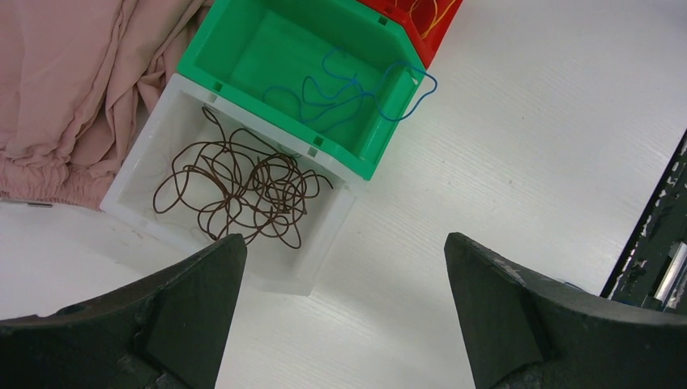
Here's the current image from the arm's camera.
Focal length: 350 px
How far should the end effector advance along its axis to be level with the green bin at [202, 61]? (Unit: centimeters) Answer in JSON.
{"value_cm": 18.4}

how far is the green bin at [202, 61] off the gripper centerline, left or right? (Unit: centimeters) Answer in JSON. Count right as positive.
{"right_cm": -11.5}

